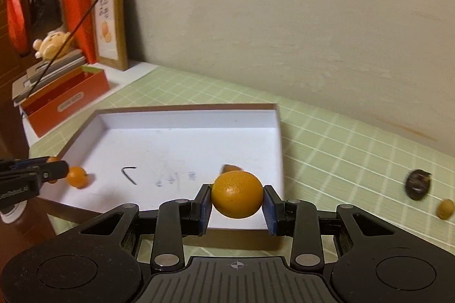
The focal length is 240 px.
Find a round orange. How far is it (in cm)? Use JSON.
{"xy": [236, 192], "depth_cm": 12.2}
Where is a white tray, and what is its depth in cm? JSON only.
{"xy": [177, 148], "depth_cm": 35.8}
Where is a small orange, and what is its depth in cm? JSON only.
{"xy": [77, 177], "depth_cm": 29.0}
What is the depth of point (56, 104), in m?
0.454
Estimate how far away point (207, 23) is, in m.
0.500
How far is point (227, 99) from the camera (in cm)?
45.7
